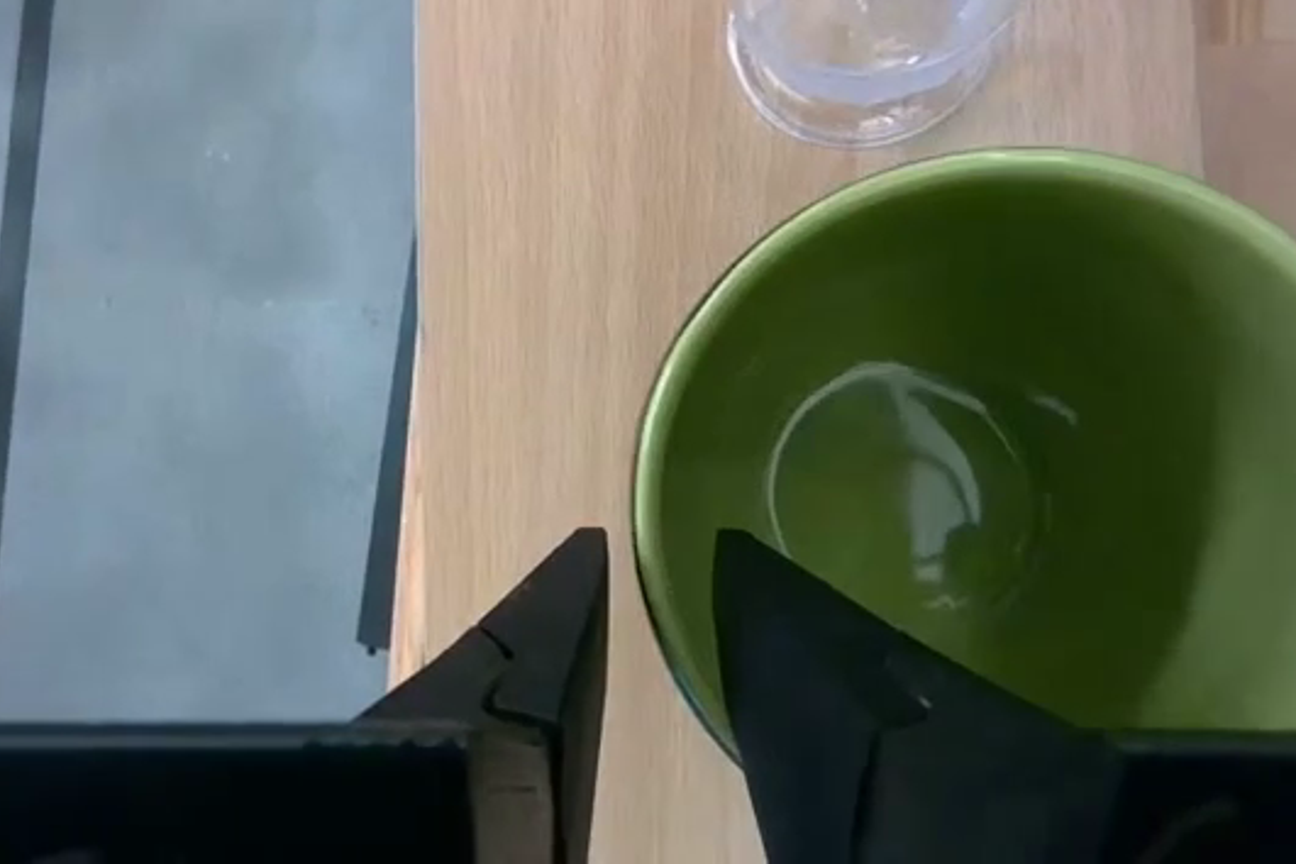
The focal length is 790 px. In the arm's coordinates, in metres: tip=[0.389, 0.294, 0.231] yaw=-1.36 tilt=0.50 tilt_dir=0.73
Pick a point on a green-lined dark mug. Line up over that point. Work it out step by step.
Green-lined dark mug: at (1016, 391)
Where the gripper would land: (673, 569)
Offset right in the image ≈ 0.054 m
Offset up in the image ≈ 0.028 m
Image right, in the arm's axes = (cos(yaw), sin(yaw)) = (cos(-1.36), sin(-1.36)) = (0.209, -0.978)
Image up, in the arm's axes = (-sin(yaw), cos(yaw)) = (0.978, 0.209)
Move = offset right * image right + offset up * image up = 0.054 * (0.209, -0.978) + 0.028 * (0.978, 0.209) = (0.039, -0.047) m
New position = tip + move = (0.389, 0.294) + (0.039, -0.047) = (0.428, 0.247) m
Length of the move = sqrt(0.039^2 + (-0.047)^2) = 0.061 m
Lined up before the move (within 0.02 m)? 0.061 >= 0.02, so no
